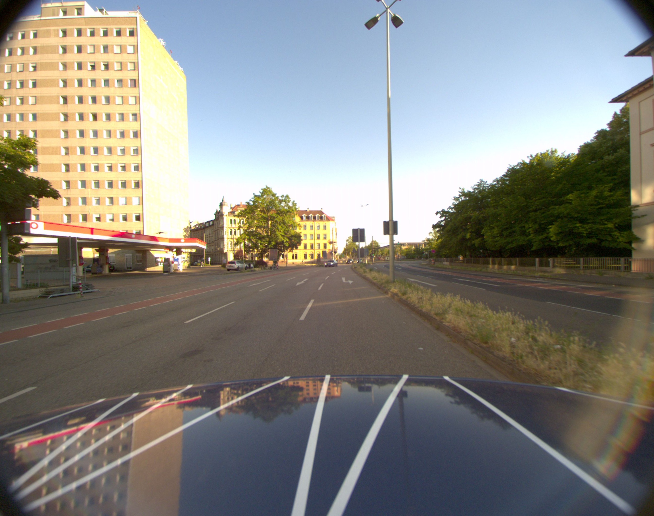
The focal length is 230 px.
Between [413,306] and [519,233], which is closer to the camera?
[413,306]

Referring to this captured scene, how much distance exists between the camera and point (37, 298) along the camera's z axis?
11302 mm

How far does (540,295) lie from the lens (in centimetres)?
941

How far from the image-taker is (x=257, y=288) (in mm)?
14223

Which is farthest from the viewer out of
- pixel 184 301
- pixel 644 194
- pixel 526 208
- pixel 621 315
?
pixel 526 208

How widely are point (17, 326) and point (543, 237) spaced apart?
2937 centimetres

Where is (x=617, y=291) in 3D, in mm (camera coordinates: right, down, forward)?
(13141, 1409, 10434)

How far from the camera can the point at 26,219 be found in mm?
9715

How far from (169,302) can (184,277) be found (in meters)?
17.4

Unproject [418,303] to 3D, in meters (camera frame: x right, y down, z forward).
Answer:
(2.83, 1.34, 7.15)

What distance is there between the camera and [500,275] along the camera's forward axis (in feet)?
64.9

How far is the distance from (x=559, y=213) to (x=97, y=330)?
88.8ft

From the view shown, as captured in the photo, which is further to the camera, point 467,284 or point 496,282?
point 496,282

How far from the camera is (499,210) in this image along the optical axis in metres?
23.1

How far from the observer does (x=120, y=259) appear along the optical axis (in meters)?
38.1

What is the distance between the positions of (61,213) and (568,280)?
63824mm

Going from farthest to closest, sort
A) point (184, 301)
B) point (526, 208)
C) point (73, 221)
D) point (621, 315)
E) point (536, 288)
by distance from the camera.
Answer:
point (73, 221), point (526, 208), point (536, 288), point (184, 301), point (621, 315)

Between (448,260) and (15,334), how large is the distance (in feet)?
158

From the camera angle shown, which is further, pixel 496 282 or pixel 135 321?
pixel 496 282

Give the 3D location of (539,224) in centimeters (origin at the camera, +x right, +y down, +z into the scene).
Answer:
(1827, -308, 1987)

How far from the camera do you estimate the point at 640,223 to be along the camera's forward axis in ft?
52.3

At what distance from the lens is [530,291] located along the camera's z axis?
10549 millimetres

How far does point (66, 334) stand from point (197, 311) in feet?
10.0
